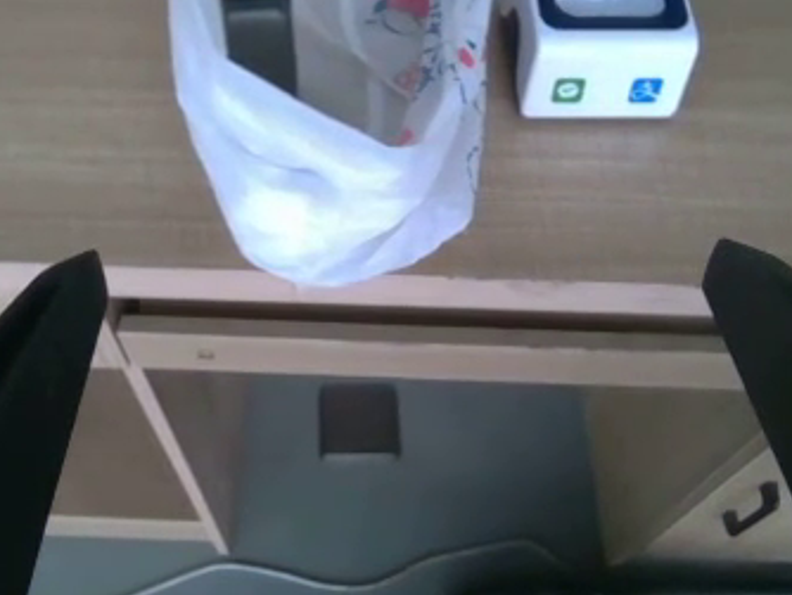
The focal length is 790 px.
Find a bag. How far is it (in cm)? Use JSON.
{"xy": [342, 164], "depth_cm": 32.3}
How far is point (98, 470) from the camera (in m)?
0.982
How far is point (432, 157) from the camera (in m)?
0.337
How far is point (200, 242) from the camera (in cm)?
42.5
